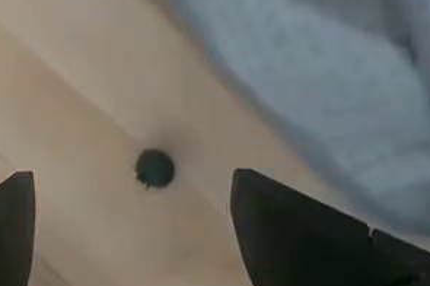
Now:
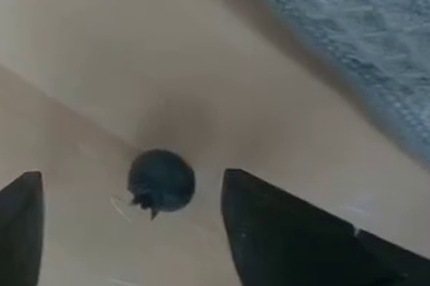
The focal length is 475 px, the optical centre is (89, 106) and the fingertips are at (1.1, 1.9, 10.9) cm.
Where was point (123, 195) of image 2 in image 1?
[130, 172]
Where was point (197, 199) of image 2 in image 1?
[176, 183]
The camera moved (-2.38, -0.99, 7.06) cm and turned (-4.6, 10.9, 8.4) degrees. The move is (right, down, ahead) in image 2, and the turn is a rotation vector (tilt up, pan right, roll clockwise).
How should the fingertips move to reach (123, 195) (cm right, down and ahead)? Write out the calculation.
Match in image 1: (130, 172)
Lens distortion: small
Corrected for the turn = (130, 172) rotated by (4.6, -10.9, -8.4) degrees = (46, 133)
Disparity in x = 46 - 123 = -77 px
Pixels from centre = 46 - 89 = -43 px
Depth = (focal length * move right - pixels from centre * move ahead) / disparity = (475 * (-2.38) - (-43) * 7.06) / (-77) = (-1130.5 - (-303.58)) / (-77) = -826.92 / (-77) = 10.7 cm
Right of the camera = (x - centre x) * depth / focal length = (123 - 89) * 10.7 / 475 = 0.8 cm
Down from the camera = (y - centre y) * depth / focal length = (195 - 106) * 10.7 / 475 = 2.0 cm
From the fingertips = (right, down, depth) - fingertips = (0.8, 2.0, 10.7) - (1.1, 1.9, 10.9) = (-0.3, 0.1, -0.2) cm
Between the fingers? yes
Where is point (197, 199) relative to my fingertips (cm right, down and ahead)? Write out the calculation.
Match in image 1: (176, 183)
Lens distortion: small
Corrected for the turn = (176, 183) rotated by (4.6, -10.9, -8.4) degrees = (92, 137)
Disparity in x = 92 - 197 = -105 px
Pixels from centre = 92 - 89 = 3 px
Depth = (focal length * move right - pixels from centre * move ahead) / disparity = (475 * (-2.38) - 3 * 7.06) / (-105) = (-1130.5 - 21.18) / (-105) = -1151.68 / (-105) = 11.0 cm
Right of the camera = (x - centre x) * depth / focal length = (197 - 89) * 11.0 / 475 = 2.5 cm
Down from the camera = (y - centre y) * depth / focal length = (199 - 106) * 11.0 / 475 = 2.2 cm
From the fingertips = (right, down, depth) - fingertips = (2.5, 2.2, 11.0) - (1.1, 1.9, 10.9) = (1.4, 0.3, 0.1) cm
Between the fingers? yes
